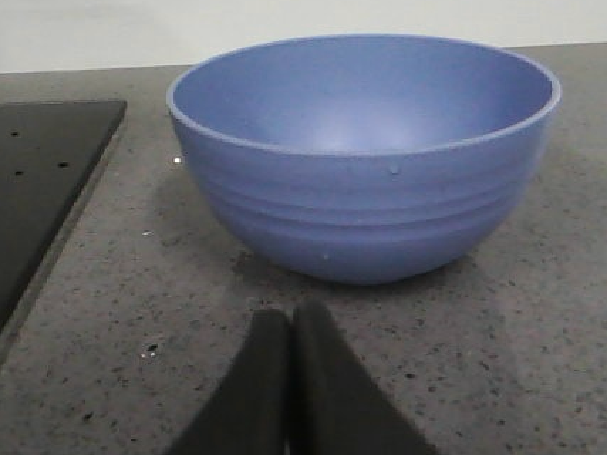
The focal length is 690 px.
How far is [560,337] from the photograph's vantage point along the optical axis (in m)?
0.246

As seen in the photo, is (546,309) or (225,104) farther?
(225,104)

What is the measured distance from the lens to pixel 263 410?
3.28 inches

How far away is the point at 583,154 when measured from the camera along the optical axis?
380 millimetres

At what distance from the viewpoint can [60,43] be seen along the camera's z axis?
0.557m

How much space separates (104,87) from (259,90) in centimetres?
22.6

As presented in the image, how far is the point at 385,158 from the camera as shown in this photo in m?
0.204

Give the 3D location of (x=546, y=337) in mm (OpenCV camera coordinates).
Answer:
(84, 38, 247)

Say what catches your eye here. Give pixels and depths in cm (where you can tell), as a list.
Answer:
- blue bowl [364, 154]
- speckled granite counter [518, 368]: 23.3 cm

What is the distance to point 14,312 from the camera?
10.62 inches

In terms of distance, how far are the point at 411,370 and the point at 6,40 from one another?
0.467 m

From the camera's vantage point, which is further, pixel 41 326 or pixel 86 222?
pixel 86 222

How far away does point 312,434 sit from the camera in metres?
0.080

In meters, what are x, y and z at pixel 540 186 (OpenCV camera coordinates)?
(0.118, -0.020, 0.347)

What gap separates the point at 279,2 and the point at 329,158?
1.274ft

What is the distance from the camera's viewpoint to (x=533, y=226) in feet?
1.027

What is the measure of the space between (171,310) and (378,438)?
19.8 centimetres

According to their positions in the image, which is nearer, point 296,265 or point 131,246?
point 296,265
